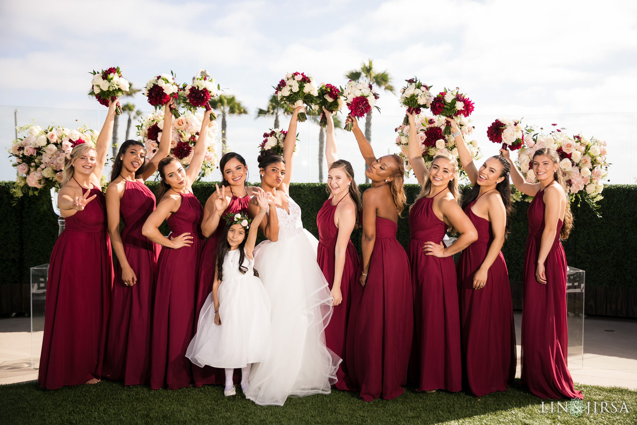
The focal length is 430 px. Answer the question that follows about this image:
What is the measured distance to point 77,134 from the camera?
5332 millimetres

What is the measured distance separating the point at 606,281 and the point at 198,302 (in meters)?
7.51

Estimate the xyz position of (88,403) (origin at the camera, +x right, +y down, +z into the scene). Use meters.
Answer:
(-2.20, 1.83, 4.15)

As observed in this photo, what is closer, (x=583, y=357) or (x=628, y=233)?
(x=583, y=357)

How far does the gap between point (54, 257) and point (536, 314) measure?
5.06 meters

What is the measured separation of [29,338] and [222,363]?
14.6 ft

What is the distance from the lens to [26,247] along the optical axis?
8.19 m

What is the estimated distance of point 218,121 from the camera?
911 centimetres

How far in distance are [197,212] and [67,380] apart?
2209 mm

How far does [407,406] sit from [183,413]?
2.08 m

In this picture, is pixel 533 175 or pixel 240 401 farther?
pixel 533 175

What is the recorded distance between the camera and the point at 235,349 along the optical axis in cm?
407

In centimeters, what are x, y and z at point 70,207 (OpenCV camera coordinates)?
(-250, -5, 437)

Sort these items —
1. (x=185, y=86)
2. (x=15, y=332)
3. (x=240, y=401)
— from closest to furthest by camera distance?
(x=240, y=401), (x=185, y=86), (x=15, y=332)

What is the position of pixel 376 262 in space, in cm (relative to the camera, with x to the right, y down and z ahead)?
(58, 50, 434)

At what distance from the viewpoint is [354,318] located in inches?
174

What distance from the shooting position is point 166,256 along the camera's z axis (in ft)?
14.9

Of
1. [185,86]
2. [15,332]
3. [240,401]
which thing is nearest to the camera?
[240,401]

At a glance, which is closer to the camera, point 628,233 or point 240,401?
point 240,401

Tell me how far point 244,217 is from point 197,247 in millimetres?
721

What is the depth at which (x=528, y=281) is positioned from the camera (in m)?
4.52

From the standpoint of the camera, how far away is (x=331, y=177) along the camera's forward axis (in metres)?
4.46

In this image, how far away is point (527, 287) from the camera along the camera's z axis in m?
4.53
